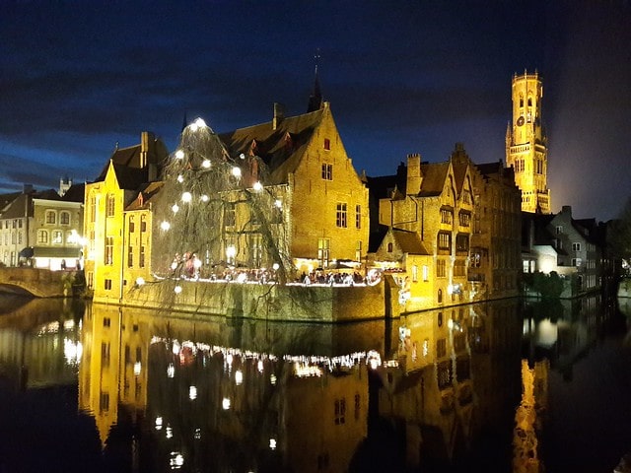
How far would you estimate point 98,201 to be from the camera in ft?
181

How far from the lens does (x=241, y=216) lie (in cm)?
3784

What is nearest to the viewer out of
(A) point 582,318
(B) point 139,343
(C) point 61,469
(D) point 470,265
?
(C) point 61,469

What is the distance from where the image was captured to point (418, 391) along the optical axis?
798 inches

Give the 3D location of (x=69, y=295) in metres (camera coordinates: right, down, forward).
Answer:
(-25.69, 6.13, 59.69)

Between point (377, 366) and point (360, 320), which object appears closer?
point (377, 366)

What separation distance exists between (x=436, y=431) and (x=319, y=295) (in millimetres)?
20793

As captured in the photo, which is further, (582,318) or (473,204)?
(473,204)

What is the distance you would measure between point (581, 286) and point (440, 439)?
203 feet

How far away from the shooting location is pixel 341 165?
47.6 m

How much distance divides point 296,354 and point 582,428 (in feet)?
44.1

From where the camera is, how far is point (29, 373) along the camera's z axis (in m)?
23.2

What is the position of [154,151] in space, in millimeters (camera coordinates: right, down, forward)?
(-16313, -8630, 57844)

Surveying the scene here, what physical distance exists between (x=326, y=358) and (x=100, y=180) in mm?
40263

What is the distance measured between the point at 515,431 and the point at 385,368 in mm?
8337

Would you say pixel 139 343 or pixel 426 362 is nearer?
pixel 426 362

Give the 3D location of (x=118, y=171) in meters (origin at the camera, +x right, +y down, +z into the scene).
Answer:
(-18.25, -5.99, 53.03)

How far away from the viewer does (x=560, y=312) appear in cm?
4866

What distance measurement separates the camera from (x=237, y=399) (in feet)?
61.6

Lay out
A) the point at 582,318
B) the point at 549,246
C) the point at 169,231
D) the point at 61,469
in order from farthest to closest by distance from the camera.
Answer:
the point at 549,246 > the point at 582,318 > the point at 169,231 > the point at 61,469

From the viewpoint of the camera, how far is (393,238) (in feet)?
149

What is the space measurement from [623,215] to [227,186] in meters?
49.6

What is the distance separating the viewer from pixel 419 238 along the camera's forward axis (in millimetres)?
48312
